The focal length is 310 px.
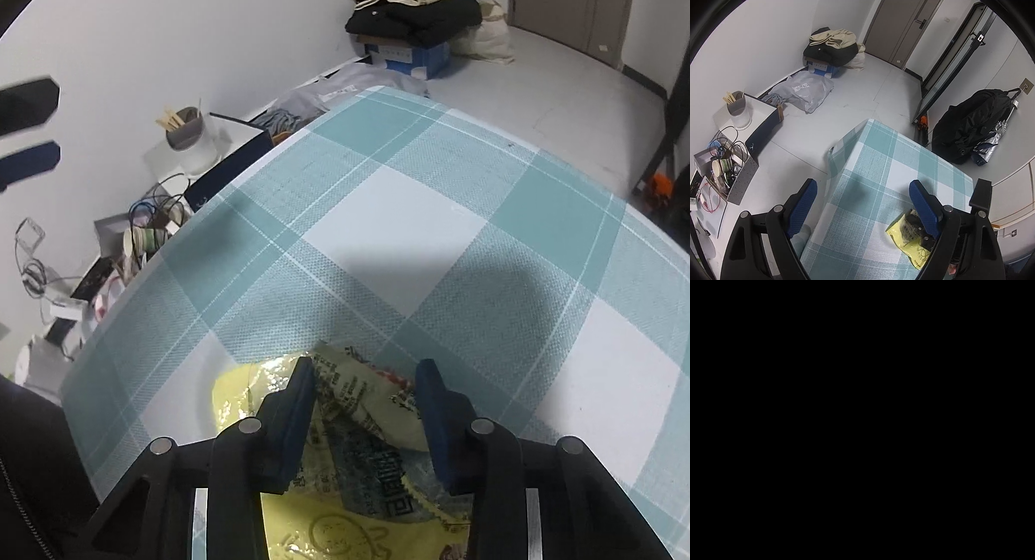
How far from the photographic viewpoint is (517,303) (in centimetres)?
12.6

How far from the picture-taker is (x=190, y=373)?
0.467 feet

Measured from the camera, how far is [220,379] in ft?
0.417

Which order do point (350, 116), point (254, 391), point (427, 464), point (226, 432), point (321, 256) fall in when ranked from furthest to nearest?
point (350, 116)
point (321, 256)
point (254, 391)
point (427, 464)
point (226, 432)

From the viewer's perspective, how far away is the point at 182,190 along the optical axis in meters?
0.718

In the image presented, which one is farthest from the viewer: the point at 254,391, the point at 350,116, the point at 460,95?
the point at 460,95

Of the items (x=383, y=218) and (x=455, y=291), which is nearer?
(x=455, y=291)

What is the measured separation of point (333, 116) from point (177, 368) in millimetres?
205

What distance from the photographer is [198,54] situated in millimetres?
643

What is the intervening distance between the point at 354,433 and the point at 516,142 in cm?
20.1

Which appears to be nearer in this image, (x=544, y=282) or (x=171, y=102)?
(x=544, y=282)

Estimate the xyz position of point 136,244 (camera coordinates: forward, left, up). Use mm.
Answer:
(596, 488, 85)

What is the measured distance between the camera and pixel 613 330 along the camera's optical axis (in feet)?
0.349

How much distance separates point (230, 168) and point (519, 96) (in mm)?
1047

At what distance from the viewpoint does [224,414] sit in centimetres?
11.7

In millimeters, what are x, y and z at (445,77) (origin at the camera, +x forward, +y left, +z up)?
(987, -383, 814)

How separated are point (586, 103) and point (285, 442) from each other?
1492 millimetres

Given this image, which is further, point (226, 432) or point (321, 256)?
point (321, 256)

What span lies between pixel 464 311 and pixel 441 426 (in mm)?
66

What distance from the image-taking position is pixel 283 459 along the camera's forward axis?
0.223ft

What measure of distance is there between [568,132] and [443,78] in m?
0.528

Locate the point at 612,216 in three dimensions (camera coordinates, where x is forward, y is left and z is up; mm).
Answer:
(132, -160, 40)

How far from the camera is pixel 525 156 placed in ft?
0.541
